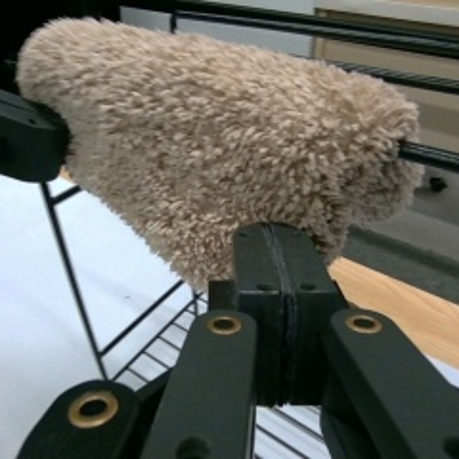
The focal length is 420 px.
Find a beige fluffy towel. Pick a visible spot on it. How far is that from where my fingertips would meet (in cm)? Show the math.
Where the fingertips would meet: at (263, 253), depth ~ 11.2 cm
Beige fluffy towel: at (232, 136), depth ~ 12.7 cm
Forward = object depth - fingertip depth = 12.7 - 11.2 = 1.5 cm
Right of the fingertips ~ -0.8 cm
Down from the fingertips ~ -3.5 cm
Distance = sqrt(forward**2 + right**2 + down**2) = sqrt(1.5**2 + (-0.8)**2 + (-3.5)**2) = 3.9 cm
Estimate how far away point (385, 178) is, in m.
0.125
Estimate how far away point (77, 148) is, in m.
0.149
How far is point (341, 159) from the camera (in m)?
0.121
